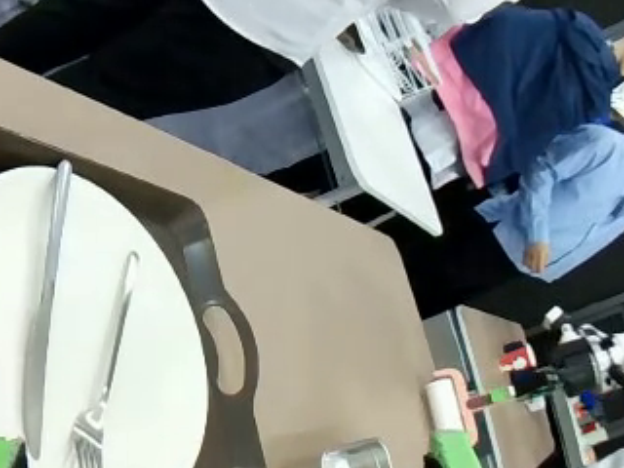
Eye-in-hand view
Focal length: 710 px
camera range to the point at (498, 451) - 6.5 feet
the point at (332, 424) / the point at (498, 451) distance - 4.4 feet
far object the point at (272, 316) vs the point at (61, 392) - the point at (272, 316)
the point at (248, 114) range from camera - 10.1 feet
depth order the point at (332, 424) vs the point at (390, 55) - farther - the point at (390, 55)
